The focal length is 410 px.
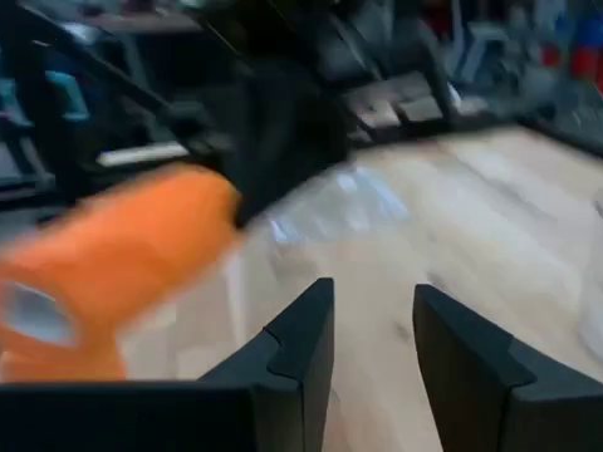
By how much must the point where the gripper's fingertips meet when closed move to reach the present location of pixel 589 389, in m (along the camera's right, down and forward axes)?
(0.020, 0.004, -0.054)

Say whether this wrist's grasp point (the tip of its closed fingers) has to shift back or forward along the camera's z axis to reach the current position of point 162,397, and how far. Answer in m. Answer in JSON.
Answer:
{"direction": "back", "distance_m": 0.072}

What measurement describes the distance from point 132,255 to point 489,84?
379.0 cm

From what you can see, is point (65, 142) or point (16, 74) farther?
point (65, 142)

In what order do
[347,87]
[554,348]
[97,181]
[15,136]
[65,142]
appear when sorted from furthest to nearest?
[15,136], [97,181], [65,142], [554,348], [347,87]

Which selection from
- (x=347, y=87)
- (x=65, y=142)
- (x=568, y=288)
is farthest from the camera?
(x=65, y=142)

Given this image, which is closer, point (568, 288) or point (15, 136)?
point (568, 288)

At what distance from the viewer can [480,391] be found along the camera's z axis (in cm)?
6.5

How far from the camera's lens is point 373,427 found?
25.0 centimetres

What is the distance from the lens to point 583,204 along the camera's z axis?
1.478 feet

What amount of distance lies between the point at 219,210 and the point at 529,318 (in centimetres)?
26.6

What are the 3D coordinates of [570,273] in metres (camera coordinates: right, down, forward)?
(0.248, 0.043, 0.351)

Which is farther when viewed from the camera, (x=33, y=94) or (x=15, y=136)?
(x=15, y=136)

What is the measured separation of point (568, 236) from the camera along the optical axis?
1.313 feet

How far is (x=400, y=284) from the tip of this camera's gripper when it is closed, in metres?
0.270

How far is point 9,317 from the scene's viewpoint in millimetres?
121

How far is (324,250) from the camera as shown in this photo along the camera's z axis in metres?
0.425

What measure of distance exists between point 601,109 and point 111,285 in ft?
11.144

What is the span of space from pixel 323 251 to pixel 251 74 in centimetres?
22.6

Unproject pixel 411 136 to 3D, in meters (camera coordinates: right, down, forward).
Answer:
(0.184, -0.150, 0.665)

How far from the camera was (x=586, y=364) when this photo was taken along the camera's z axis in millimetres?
267

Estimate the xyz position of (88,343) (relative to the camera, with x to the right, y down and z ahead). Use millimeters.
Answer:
(-63, 35, 126)

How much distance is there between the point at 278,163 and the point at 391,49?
78mm

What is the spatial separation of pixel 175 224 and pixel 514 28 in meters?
3.908

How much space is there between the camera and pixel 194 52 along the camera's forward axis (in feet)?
9.195

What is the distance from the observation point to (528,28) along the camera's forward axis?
3.164 metres

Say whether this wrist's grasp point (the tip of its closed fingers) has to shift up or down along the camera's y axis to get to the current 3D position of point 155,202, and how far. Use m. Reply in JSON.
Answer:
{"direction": "up", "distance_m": 0.028}
